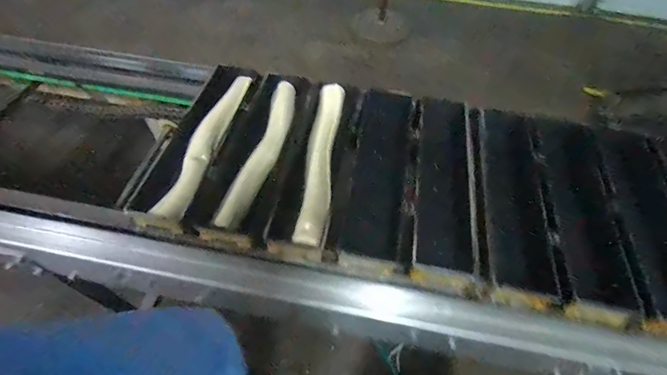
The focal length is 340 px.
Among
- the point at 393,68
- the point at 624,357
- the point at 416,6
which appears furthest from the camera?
the point at 393,68

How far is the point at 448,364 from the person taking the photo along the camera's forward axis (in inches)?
25.78

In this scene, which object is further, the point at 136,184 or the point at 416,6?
the point at 416,6

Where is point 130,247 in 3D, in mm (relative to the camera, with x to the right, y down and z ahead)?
(-336, 99, 566)

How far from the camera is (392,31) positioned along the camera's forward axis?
83.61 inches

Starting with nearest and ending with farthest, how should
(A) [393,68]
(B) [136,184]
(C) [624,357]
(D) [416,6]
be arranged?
(C) [624,357], (B) [136,184], (D) [416,6], (A) [393,68]

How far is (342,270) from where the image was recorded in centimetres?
52.2

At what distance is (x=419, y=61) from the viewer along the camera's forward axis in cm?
214.9

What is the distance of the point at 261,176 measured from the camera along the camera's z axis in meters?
0.617

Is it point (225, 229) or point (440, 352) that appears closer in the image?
point (225, 229)

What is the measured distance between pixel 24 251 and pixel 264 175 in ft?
1.494

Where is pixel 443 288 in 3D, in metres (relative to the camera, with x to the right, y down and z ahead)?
(0.165, 0.150, 0.512)

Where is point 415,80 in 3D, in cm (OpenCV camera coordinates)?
(52.1, -68.3, 217.9)

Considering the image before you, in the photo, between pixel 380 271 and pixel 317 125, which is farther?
pixel 317 125

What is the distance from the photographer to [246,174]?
1.972ft

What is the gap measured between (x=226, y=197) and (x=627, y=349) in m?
0.647

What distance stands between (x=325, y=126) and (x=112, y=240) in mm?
428

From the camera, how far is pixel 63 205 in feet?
2.283

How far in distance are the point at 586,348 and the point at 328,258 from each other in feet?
1.321

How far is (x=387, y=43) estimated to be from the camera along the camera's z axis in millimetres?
2171

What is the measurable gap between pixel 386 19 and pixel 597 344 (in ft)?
6.704

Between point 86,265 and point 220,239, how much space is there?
26.6 centimetres

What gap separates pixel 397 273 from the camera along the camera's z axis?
522 millimetres
